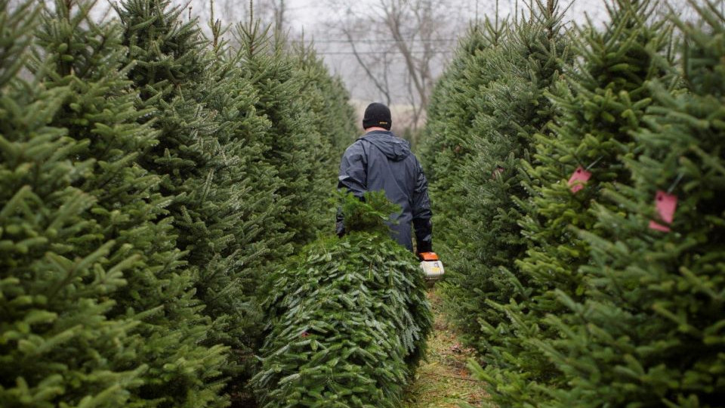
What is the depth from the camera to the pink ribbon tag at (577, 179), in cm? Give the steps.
Edge pixels: (586, 169), (571, 191)
Physical size across the view: about 15.6 cm
Size in the image = sqrt((586 - 571)^2 + (191 - 169)^2) = 27 px
Focal length: about 560 px
Distance = focal length * physical size / size in the image = 560 * 15.6 / 27 = 323.6 cm
